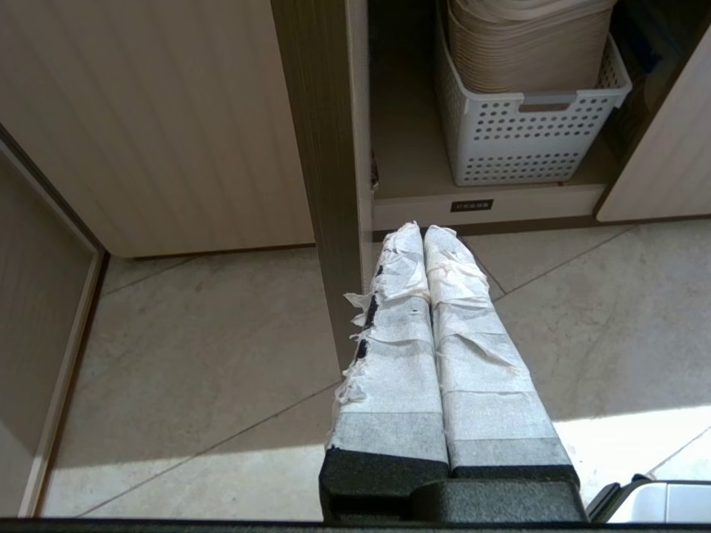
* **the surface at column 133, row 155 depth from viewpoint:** 63.8 cm
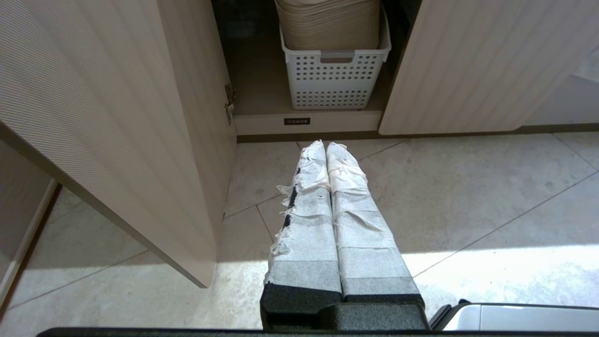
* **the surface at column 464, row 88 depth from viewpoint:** 73.2 cm
